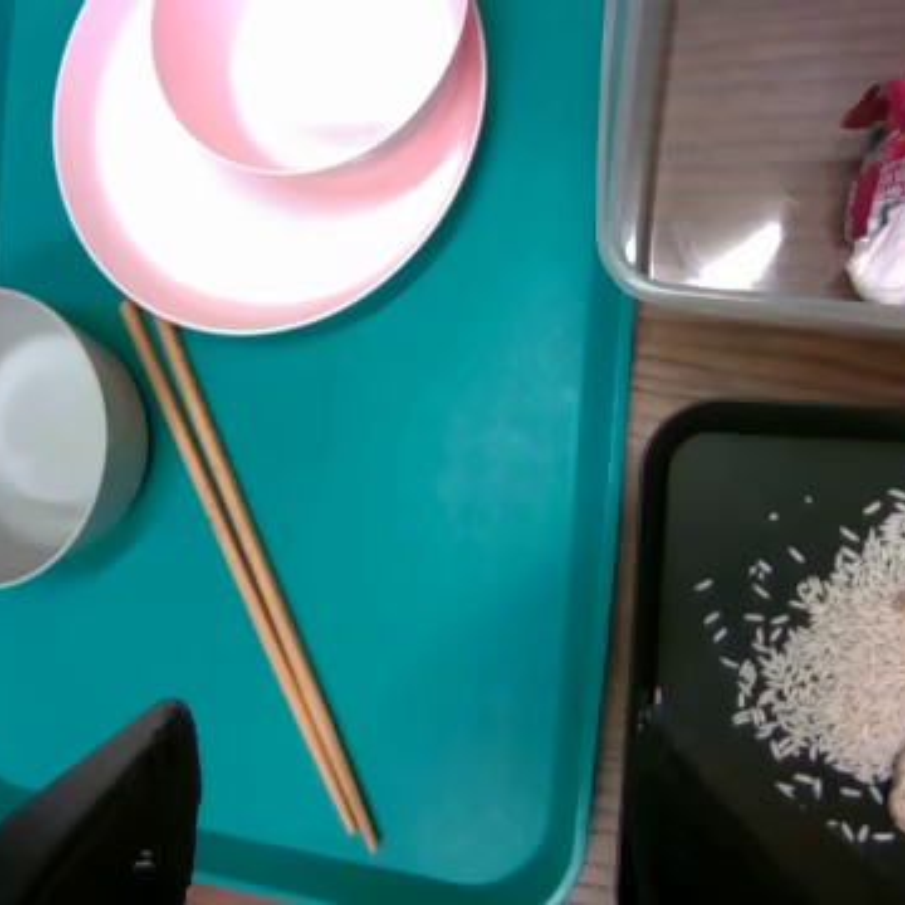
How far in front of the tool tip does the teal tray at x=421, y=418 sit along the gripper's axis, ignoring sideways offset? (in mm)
229 mm
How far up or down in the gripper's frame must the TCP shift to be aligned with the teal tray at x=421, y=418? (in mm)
down: 53 mm
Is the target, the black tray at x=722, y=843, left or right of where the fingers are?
right
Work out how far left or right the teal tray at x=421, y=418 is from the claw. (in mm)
right: 3 mm
